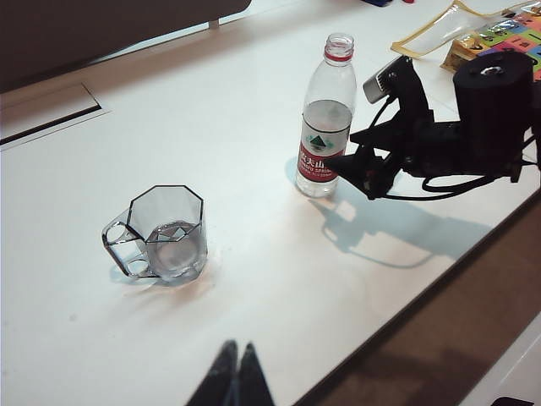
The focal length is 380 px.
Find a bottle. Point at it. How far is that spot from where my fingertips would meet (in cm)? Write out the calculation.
Where the fingertips would meet: pixel (240, 357), depth ≈ 9.5 cm
Bottle: pixel (330, 101), depth ≈ 44.4 cm
Forward = object depth - fingertip depth = 44.4 - 9.5 = 34.9 cm
Right of the fingertips ≈ 7.0 cm
Down from the fingertips ≈ -15.6 cm
Straight-line distance = √(forward² + right² + down²) = √(34.9² + 7.0² + (-15.6)²) = 38.9 cm
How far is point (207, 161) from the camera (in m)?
0.600
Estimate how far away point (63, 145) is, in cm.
60.6
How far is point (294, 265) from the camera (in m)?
0.491
